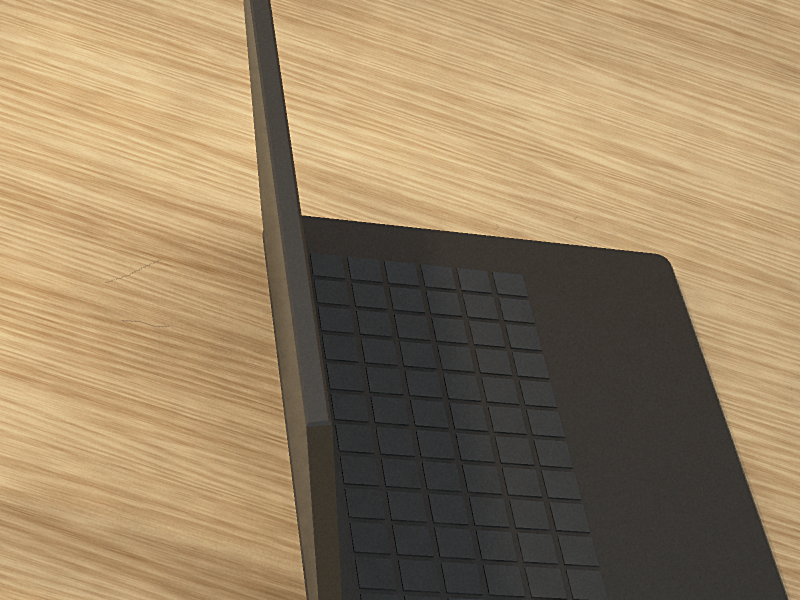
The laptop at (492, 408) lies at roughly 34.5 inches from the camera.
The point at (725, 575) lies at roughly 33.0 inches from the camera.
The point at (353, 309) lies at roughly 35.5 inches from the camera.
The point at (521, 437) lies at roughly 34.2 inches from the camera.
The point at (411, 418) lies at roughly 33.8 inches from the camera.
